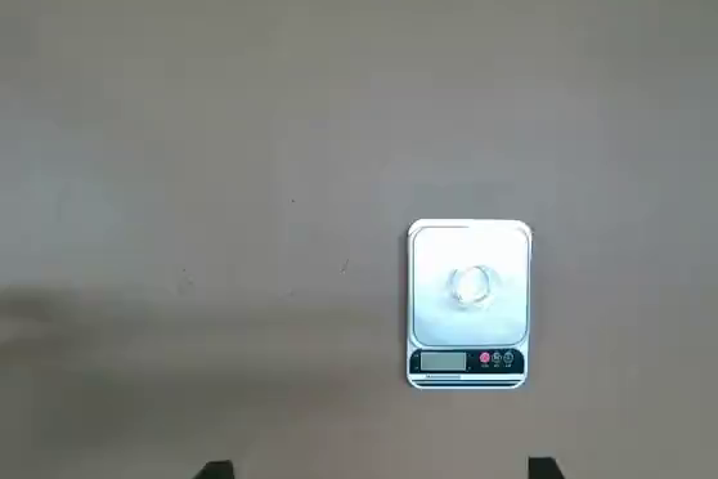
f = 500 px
Q: Does the scale at column 466, row 361 come in narrower than 6 centimeters?
A: no
Q: The measuring cup remains still. In the picture, must the scale at column 466, row 361 travel down or up to get to it?
A: up
